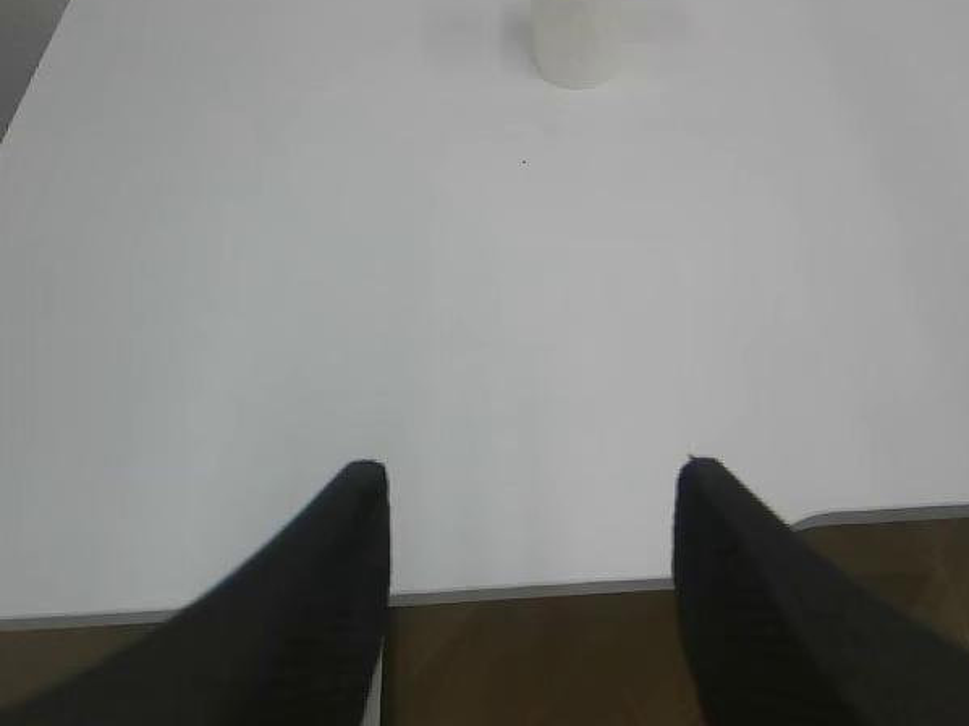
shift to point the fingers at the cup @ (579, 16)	1.3 in to the right, 2.6 in up
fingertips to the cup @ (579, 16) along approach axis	16.7 in
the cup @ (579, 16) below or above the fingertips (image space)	above
